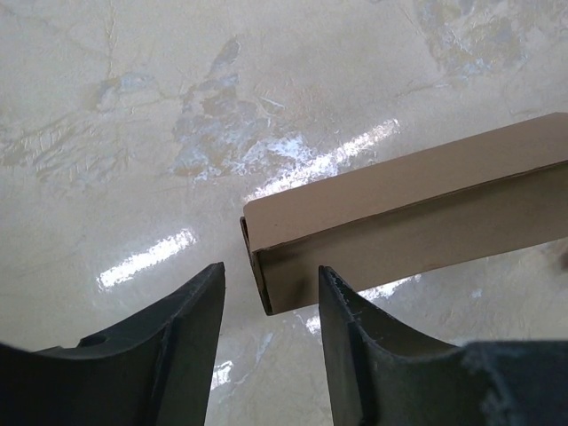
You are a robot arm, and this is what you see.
> What distance separates the point at (9, 266) from the camera?
10 inches.
> does the point at (122, 228) exceed 4.6 inches in distance from the camera
Yes.
> When you look at this photo, can you tell me which of the two, the point at (204, 319) or the point at (496, 311), is positioned farther away from the camera that took it?
The point at (496, 311).
> Estimate the distance between the camera and the point at (354, 34).
11 inches.
> i need the depth for the point at (336, 114)
11 inches.
> If I'm looking through this camera, how far away is the point at (149, 160)?
10 inches.
> Find the distance between the point at (496, 311) and the point at (149, 160).
11 inches.
